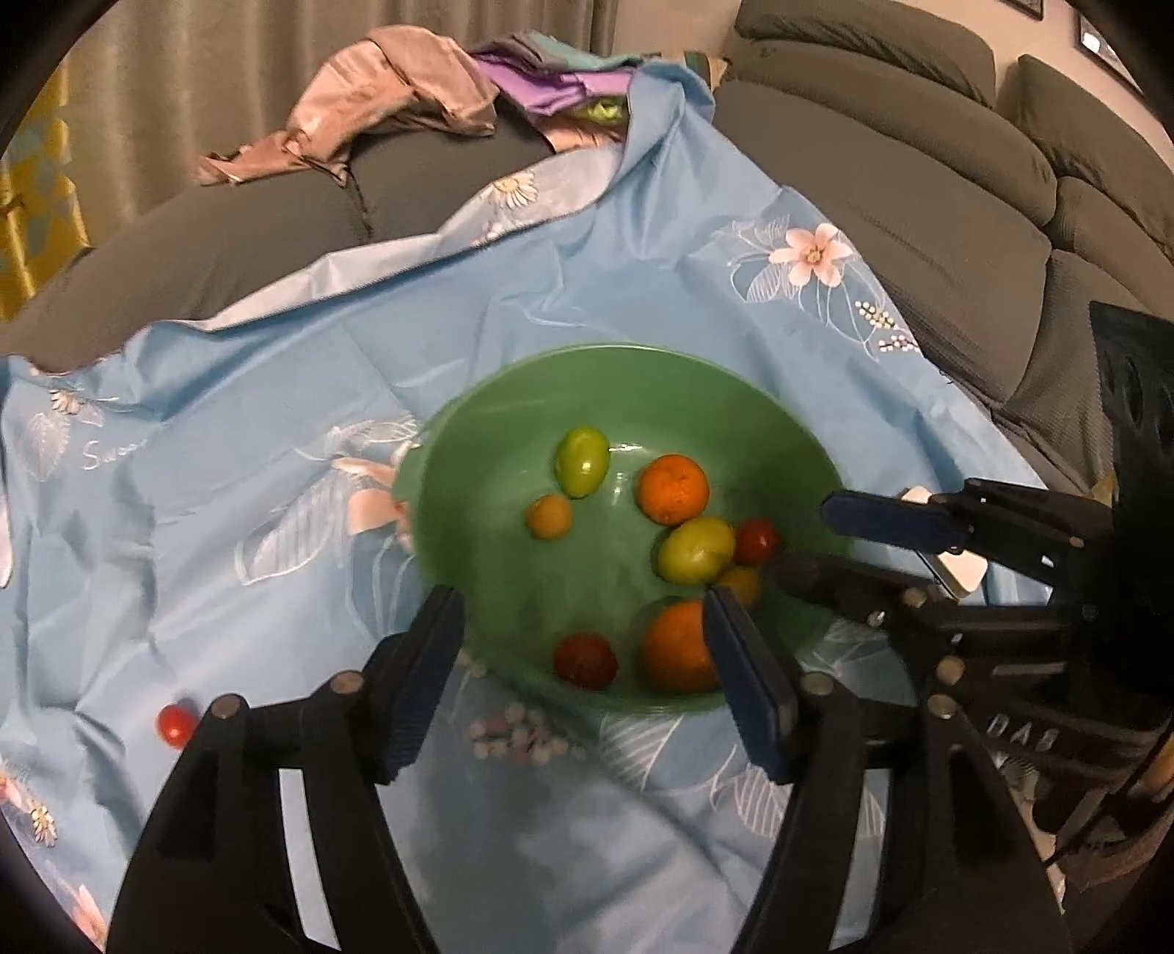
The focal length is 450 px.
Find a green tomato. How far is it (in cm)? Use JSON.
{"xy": [582, 461], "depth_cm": 26.8}
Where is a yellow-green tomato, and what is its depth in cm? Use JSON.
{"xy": [695, 549], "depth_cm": 22.8}
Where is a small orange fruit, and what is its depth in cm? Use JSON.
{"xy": [549, 516], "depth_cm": 24.7}
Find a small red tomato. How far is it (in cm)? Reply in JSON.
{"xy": [756, 541], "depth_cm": 23.1}
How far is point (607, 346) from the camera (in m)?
0.260
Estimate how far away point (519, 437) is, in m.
0.265
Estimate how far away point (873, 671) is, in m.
0.203
